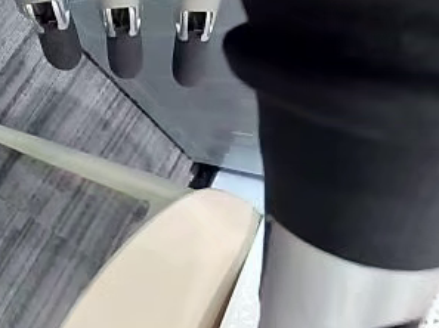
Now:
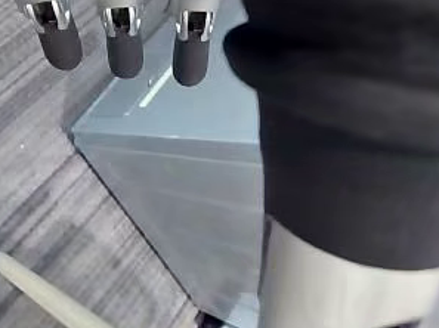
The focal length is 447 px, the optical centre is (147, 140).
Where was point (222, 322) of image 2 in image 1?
[217, 168]
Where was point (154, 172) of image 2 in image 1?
hidden
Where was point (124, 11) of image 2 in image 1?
on the gripper
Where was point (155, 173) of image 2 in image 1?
hidden
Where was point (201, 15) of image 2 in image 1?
on the gripper
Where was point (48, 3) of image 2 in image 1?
on the gripper
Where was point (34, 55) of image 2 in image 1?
out of view
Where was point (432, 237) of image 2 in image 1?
on the gripper
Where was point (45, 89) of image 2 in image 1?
out of view
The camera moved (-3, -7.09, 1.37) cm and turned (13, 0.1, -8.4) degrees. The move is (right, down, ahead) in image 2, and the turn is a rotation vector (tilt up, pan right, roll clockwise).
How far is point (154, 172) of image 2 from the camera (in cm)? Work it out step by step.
In image 1: hidden, so can't triangulate
Depth ≈ 59.4 cm
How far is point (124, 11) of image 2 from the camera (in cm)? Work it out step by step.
In image 1: it moves with the camera, so can't triangulate
Depth ≈ 15.0 cm
